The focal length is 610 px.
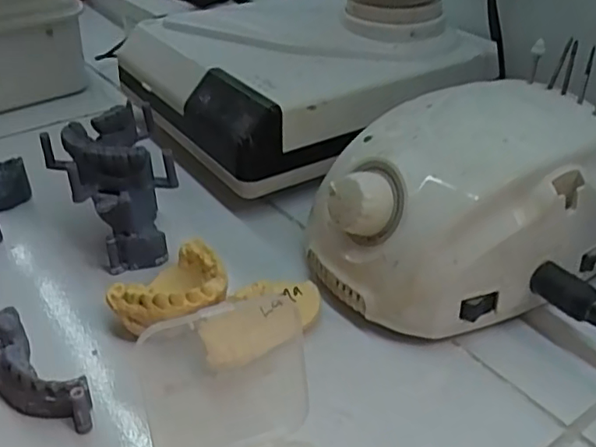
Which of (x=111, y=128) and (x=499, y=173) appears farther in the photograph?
(x=111, y=128)

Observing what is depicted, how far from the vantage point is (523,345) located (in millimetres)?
294

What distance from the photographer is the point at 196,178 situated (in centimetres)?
38.1

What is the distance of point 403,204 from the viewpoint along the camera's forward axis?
0.267m

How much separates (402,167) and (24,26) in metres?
0.326

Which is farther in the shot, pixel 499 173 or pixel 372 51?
pixel 372 51

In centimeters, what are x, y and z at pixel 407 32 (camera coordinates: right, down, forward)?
(6.9, -12.1, 39.1)

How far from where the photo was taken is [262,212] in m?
0.371

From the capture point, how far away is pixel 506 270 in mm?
270

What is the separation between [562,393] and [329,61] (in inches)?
9.25

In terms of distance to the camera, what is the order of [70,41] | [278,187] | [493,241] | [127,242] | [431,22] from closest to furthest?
1. [493,241]
2. [127,242]
3. [278,187]
4. [431,22]
5. [70,41]

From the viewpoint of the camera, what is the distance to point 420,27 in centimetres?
39.6

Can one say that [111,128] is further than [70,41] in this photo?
No

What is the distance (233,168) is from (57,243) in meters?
0.110

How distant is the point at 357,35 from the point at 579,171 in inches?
7.28

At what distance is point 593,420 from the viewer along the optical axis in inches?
9.85

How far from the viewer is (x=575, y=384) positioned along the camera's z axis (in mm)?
297

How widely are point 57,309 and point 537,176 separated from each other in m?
0.233

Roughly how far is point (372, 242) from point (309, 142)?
95mm

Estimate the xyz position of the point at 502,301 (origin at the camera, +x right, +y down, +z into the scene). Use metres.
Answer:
(0.091, 0.035, 0.277)

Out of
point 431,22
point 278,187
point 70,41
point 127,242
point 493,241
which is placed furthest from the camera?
point 70,41

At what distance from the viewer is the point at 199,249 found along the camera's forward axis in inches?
11.59

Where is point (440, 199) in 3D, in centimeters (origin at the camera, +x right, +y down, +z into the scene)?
(6.1, -1.0, 26.3)
